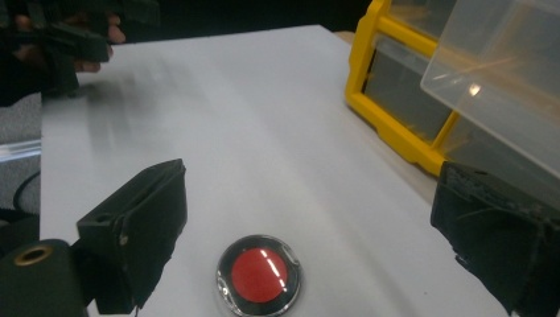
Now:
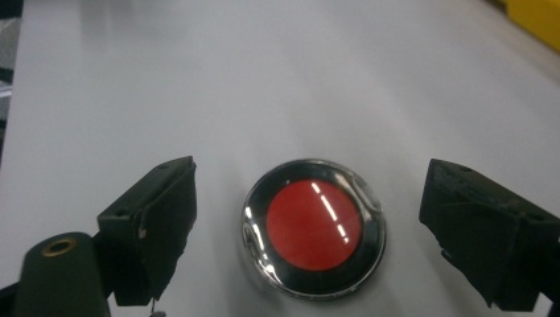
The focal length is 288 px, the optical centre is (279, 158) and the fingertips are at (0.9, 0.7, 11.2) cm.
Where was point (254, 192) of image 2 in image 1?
[223, 257]
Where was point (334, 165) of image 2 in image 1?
[273, 238]
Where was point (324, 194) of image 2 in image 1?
[267, 257]
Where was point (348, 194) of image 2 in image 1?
[280, 256]
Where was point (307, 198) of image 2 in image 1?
[256, 260]
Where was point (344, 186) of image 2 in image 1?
[278, 251]
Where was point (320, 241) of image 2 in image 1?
[263, 285]
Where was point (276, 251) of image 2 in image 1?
[238, 293]
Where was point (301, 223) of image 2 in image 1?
[252, 275]
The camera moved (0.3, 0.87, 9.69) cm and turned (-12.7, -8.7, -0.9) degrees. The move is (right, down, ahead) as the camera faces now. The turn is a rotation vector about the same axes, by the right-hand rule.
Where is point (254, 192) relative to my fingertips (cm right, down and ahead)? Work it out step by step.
Match in image 1: (223, 257)
Lens distortion: small
With the camera's turn undone = (223, 257) rotated by (12.7, 8.7, 0.9) degrees = (268, 188)
Parallax in x = 268 - 254 = 14 px
Pixels from centre = 268 - 279 = -11 px
Depth = (focal length * move right - pixels from centre * move ahead) / parallax = (288 * 0.3 - (-11) * 9.69) / 14 = (86.4 - (-106.59)) / 14 = 192.99 / 14 = 13.8 cm
Right of the camera = (x - centre x) * depth / focal length = (254 - 279) * 13.8 / 288 = -1.2 cm
Down from the camera = (y - centre y) * depth / focal length = (192 - 158) * 13.8 / 288 = 1.6 cm
Offset = (right, down, depth) - fingertips = (-1.2, 1.6, 13.8) - (0.9, 0.7, 11.2) = (-2.1, 0.9, 2.6) cm
Is that point where the fingertips would close? no
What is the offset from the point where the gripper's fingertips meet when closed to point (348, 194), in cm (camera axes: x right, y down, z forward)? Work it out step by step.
Match in image 1: (280, 256)
Lens distortion: small
With the camera's turn undone = (280, 256) rotated by (12.7, 8.7, 0.9) degrees = (322, 190)
Parallax in x = 322 - 348 = -26 px
Pixels from centre = 322 - 279 = 43 px
Depth = (focal length * move right - pixels from centre * move ahead) / parallax = (288 * 0.3 - 43 * 9.69) / (-26) = (86.4 - 416.67) / (-26) = -330.27 / (-26) = 12.7 cm
Right of the camera = (x - centre x) * depth / focal length = (348 - 279) * 12.7 / 288 = 3.0 cm
Down from the camera = (y - centre y) * depth / focal length = (194 - 158) * 12.7 / 288 = 1.6 cm
Offset = (right, down, depth) - fingertips = (3.0, 1.6, 12.7) - (0.9, 0.7, 11.2) = (2.1, 0.9, 1.5) cm
Is that point where the fingertips would close? maybe
